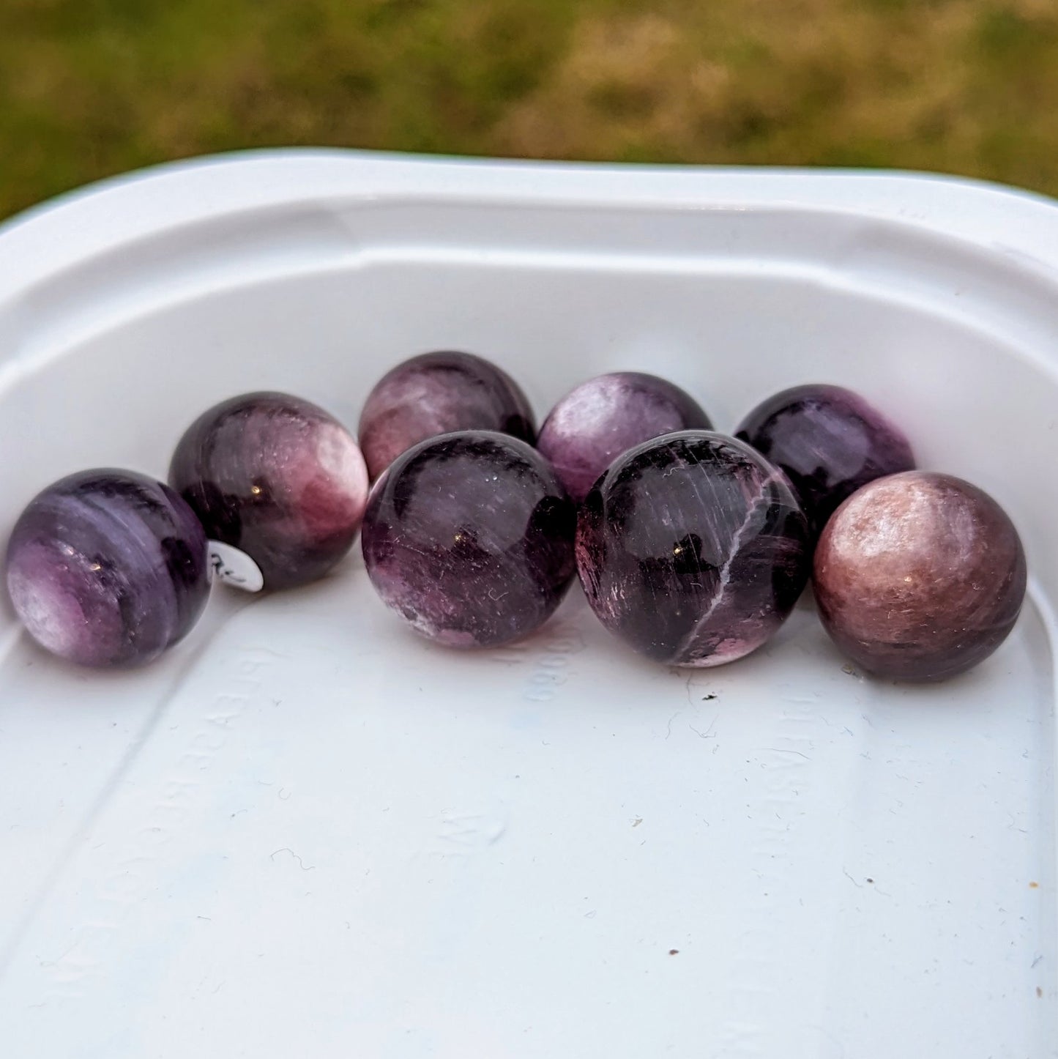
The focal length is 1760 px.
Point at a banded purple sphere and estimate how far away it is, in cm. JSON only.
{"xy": [693, 548], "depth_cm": 19.3}
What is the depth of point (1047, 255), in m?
0.213
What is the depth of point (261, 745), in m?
0.204
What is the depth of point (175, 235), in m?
0.233
